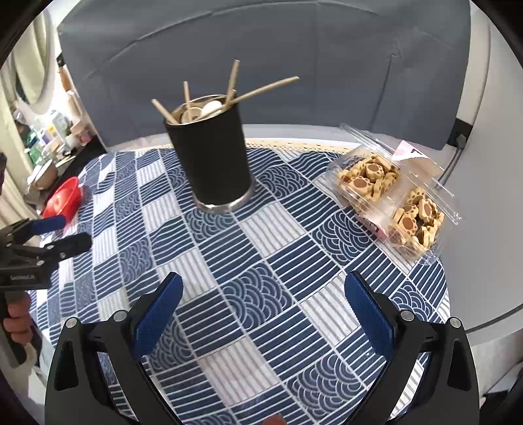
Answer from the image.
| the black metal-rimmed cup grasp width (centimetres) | 9.3 |
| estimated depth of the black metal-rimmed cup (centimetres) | 23.5 |
